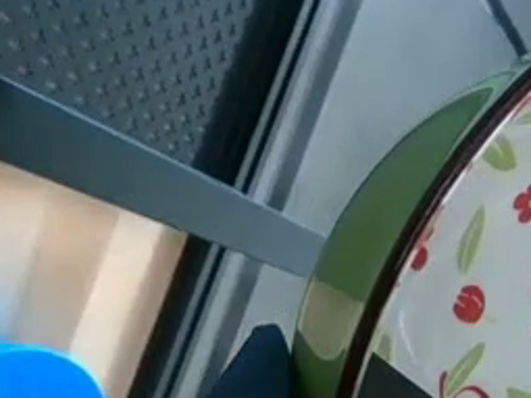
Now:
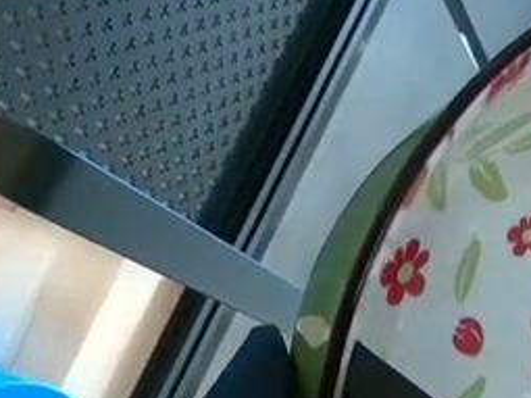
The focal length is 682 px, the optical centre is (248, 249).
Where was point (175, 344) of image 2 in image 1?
[182, 300]
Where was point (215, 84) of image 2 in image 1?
[193, 24]
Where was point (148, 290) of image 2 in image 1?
[150, 244]
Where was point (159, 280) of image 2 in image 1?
[159, 231]
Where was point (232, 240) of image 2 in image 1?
[234, 184]
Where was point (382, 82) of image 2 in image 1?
[389, 21]
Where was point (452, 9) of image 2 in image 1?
out of view
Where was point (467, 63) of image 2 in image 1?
out of view
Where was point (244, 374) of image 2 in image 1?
on the gripper
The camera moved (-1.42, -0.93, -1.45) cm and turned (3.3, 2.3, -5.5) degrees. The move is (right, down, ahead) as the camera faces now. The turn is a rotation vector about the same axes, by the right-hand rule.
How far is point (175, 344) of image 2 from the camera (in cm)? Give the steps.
Match in image 1: (182, 300)
Lens distortion: small
With the camera's turn undone = (182, 300) rotated by (-3.3, -2.3, 5.5) degrees = (147, 332)
Parallax in x = 147 - 175 = -28 px
Pixels from centre = 147 - 248 = -101 px
Depth = (focal length · move right - pixels from centre · move ahead) / parallax = (682 · (-1.42) - (-101) · (-1.45)) / (-28) = (-968.44 - 146.45) / (-28) = -1114.89 / (-28) = 39.8 cm
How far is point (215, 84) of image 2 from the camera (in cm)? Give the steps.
Match in image 1: (193, 24)
Lens distortion: small
With the camera's turn undone = (193, 24) rotated by (-3.3, -2.3, 5.5) degrees = (186, 61)
Parallax in x = 186 - 215 = -29 px
Pixels from centre = 186 - 248 = -62 px
Depth = (focal length · move right - pixels from centre · move ahead) / parallax = (682 · (-1.42) - (-62) · (-1.45)) / (-29) = (-968.44 - 89.9) / (-29) = -1058.34 / (-29) = 36.5 cm
